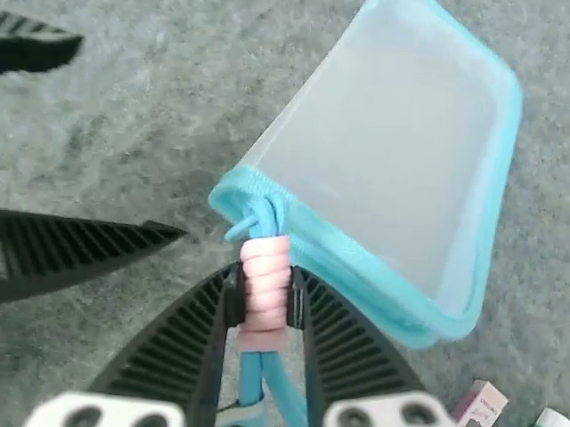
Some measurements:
Tell me how far into the scene the spot at pixel column 538, row 209 sits, measured from the camera. A rough figure will do. Reply in plain English.

The spot at pixel column 538, row 209 sits 0.28 m from the camera.

Report the point-to-point distance between the spot at pixel column 218, row 42 and the spot at pixel column 431, row 233. A rough figure will do. Reply in plain English.

The 3D distance between the spot at pixel column 218, row 42 and the spot at pixel column 431, row 233 comes to 0.19 m.

Can you estimate how far the spot at pixel column 334, row 58 is from the spot at pixel column 327, row 379? A rough figure will do. Reply in plain English.

Measured in 3D, the distance from the spot at pixel column 327, row 379 to the spot at pixel column 334, row 58 is 0.24 m.

Tell me how far into the scene the spot at pixel column 101, row 133 sits, measured from the camera. A rough figure will do. Reply in plain English.

The z-distance from the camera to the spot at pixel column 101, row 133 is 0.24 m.

the depth at the spot at pixel column 293, row 146? A rough figure will do. Reply in plain English.

Judging by eye, the spot at pixel column 293, row 146 is 0.26 m from the camera.

